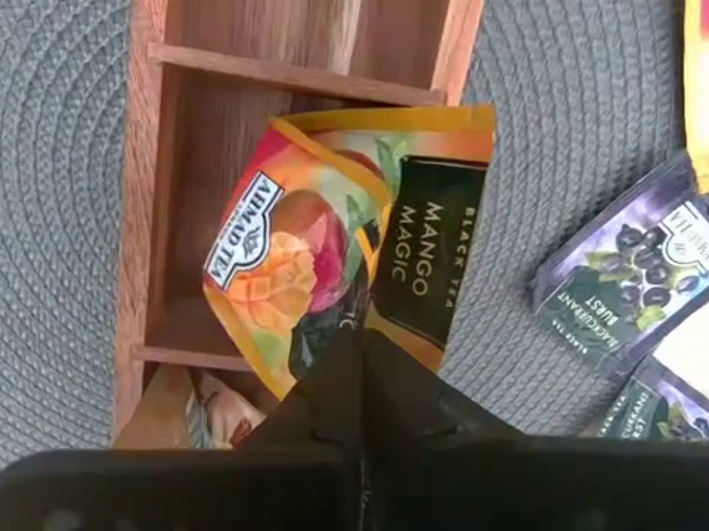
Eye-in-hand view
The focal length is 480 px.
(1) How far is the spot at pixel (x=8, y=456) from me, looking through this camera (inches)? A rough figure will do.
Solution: 7 in or so.
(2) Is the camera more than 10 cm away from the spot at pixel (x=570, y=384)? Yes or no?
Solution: yes
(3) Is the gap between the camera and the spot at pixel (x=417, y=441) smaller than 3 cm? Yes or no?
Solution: no
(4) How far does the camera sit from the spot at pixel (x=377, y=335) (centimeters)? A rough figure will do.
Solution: Maybe 10 cm.
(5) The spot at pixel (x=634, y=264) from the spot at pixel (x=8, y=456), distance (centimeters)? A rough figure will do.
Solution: 26 cm or so.
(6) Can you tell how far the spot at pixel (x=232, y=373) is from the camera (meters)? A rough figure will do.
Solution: I'd say 0.14 m.
